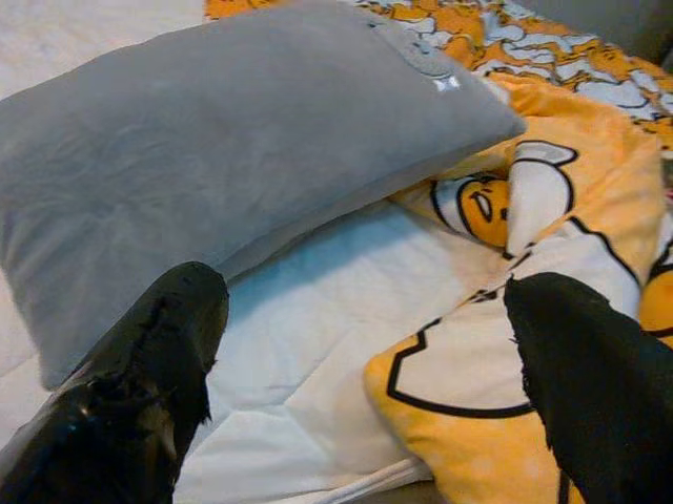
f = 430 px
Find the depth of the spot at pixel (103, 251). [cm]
About 23.3cm.
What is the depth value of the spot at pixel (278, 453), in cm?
That's 27.3cm.
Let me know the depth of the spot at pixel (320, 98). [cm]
I'd say 29.3cm.
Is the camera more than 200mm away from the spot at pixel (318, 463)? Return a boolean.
true
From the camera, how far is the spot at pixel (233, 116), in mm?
Looks like 266mm.
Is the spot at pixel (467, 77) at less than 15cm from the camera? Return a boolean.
false
